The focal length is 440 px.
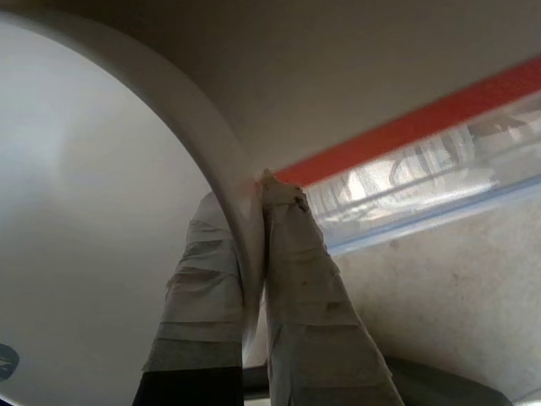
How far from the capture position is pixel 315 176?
0.160 meters

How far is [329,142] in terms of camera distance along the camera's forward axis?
15.4 cm

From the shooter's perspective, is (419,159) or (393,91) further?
(419,159)

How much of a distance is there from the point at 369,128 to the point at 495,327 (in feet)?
1.962

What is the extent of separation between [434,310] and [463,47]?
0.597 metres

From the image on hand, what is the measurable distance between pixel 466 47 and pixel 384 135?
0.106ft

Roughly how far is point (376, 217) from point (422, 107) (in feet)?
0.720

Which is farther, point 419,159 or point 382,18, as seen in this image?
point 419,159

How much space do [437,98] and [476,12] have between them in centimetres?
2.4

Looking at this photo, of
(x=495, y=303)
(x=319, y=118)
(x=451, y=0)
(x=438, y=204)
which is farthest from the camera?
(x=495, y=303)

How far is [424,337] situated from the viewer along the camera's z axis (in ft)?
2.236

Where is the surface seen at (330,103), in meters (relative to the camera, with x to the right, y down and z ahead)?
(0.019, -0.033, 0.151)

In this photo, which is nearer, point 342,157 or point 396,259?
point 342,157

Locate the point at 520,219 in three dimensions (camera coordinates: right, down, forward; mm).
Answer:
(312, 21, 599)

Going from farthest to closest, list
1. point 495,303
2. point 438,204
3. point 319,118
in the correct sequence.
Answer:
point 495,303
point 438,204
point 319,118

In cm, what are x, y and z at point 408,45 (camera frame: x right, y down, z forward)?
(4.0, -4.6, 13.8)

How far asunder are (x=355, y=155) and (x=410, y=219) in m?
0.208

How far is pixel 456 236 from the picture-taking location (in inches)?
24.84

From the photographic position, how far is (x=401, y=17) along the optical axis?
0.450 feet

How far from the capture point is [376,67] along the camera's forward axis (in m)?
0.143

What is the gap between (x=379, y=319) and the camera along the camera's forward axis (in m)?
0.701

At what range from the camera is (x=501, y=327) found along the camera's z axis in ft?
2.096

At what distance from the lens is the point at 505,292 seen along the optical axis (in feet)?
2.054
